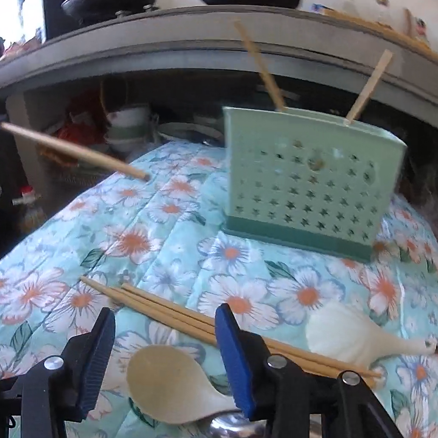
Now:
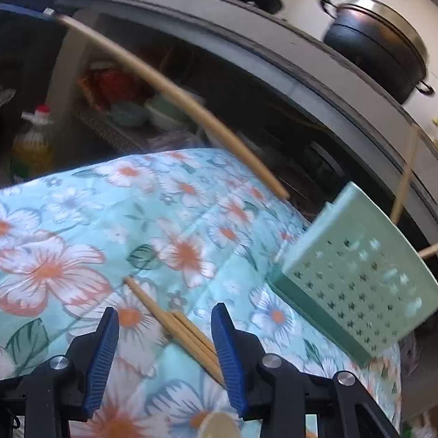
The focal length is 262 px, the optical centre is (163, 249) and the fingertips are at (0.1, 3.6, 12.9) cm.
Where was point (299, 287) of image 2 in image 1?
[248, 219]
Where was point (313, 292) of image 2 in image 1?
[263, 216]
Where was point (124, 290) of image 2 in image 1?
[79, 285]
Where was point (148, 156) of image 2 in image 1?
[96, 185]
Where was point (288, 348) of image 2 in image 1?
[245, 276]
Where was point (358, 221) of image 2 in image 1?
[249, 132]
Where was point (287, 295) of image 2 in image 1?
[242, 231]
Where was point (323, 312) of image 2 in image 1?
[287, 228]
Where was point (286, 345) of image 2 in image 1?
[242, 274]
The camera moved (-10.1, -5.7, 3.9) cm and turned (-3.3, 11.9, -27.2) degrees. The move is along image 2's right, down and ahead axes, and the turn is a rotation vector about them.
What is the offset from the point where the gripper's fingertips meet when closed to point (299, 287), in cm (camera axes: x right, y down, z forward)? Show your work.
Same point in image 1: (248, 219)
Lens distortion: too large to triangulate
Estimated depth ≈ 25.3 cm
Right of the camera ≈ 14.7 cm
Down from the camera ≈ 4.2 cm
From the fingertips = (right, down, depth) − fingertips = (14.7, 4.2, 25.3) − (0.1, 3.6, 12.9) = (14.6, 0.6, 12.4) cm
Between the fingers? no
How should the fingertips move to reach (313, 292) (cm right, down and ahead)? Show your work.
Same point in image 1: (263, 216)
Lens distortion: too large to triangulate
Estimated depth ≈ 24.7 cm
Right of the camera ≈ 16.2 cm
Down from the camera ≈ 4.7 cm
From the fingertips = (right, down, depth) − fingertips = (16.2, 4.7, 24.7) − (0.1, 3.6, 12.9) = (16.1, 1.1, 11.8) cm
Between the fingers? no
